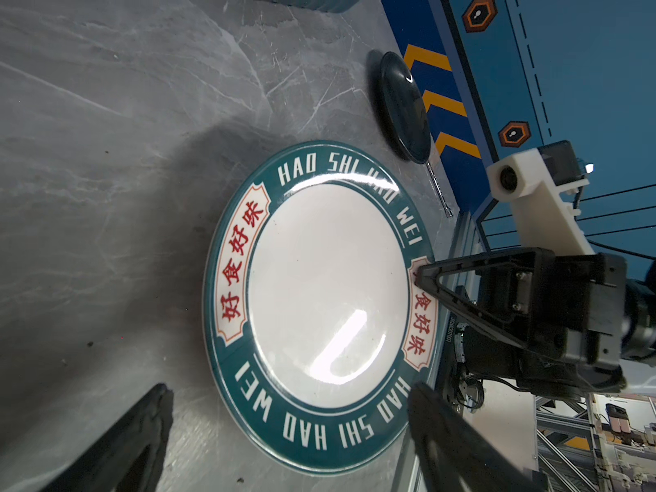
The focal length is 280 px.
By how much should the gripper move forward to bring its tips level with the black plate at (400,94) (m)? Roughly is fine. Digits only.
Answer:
0.39
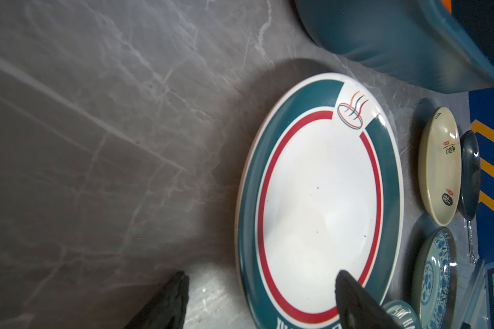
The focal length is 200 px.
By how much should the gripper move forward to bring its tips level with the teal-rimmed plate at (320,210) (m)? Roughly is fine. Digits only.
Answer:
0.06
